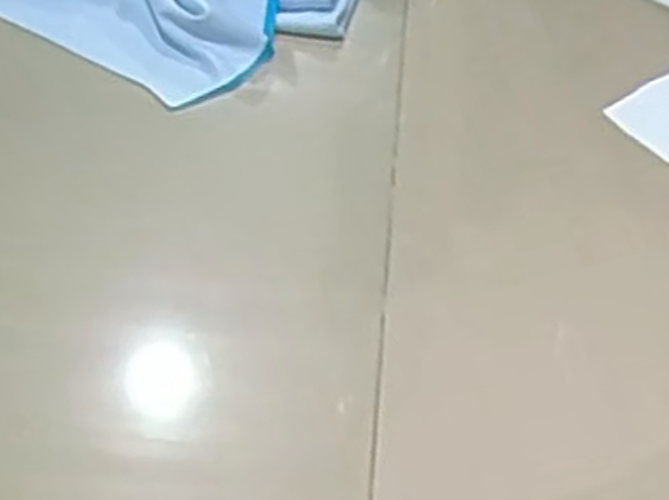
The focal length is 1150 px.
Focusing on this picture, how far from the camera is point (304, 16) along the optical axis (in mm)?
669

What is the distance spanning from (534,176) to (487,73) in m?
0.107

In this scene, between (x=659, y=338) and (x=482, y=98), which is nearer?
(x=659, y=338)

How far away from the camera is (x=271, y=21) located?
0.663 meters

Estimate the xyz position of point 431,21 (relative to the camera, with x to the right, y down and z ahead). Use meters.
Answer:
(0.061, -0.144, 0.717)

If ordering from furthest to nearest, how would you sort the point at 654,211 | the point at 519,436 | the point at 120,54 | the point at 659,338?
the point at 120,54 → the point at 654,211 → the point at 659,338 → the point at 519,436

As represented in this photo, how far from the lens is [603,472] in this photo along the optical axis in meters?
0.453

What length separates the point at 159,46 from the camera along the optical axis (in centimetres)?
64.1

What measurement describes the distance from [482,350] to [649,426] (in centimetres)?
7.7

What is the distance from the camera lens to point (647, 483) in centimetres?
45.1

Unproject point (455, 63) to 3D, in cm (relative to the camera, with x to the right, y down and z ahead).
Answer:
(7.1, -11.1, 67.3)

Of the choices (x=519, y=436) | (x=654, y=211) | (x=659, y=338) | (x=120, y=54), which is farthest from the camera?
(x=120, y=54)

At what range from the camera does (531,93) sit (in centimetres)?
64.7

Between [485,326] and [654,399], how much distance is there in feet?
0.259

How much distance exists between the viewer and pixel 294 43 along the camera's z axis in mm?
661

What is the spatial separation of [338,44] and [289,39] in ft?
0.099

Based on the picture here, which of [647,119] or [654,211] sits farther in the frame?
[647,119]

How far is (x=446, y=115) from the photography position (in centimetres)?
61.4

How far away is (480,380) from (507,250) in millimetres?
85

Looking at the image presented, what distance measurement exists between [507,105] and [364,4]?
0.134 meters

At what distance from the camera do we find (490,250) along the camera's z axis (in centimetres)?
53.8

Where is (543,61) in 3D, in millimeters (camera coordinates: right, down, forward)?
(126, -114, 685)
